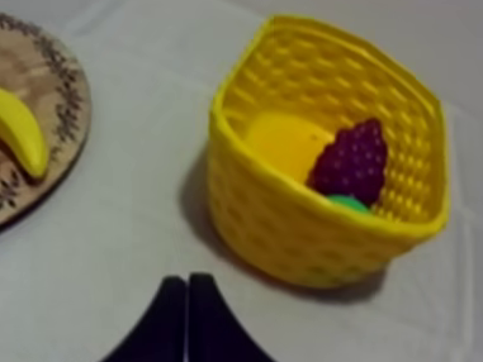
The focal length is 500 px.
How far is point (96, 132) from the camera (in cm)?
40.7
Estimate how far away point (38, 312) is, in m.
0.292
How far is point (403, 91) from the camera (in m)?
0.420
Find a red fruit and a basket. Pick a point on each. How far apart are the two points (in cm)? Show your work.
Red fruit: pixel (347, 174), depth ~ 39.0 cm
Basket: pixel (312, 74), depth ~ 44.7 cm
Difference across the image ~ 9.5 cm
Depth difference = 44.7 - 39.0 = 5.7 cm
Total distance = sqrt(difference across the image**2 + depth difference**2) = sqrt(9.5**2 + 5.7**2) = 11.1 cm
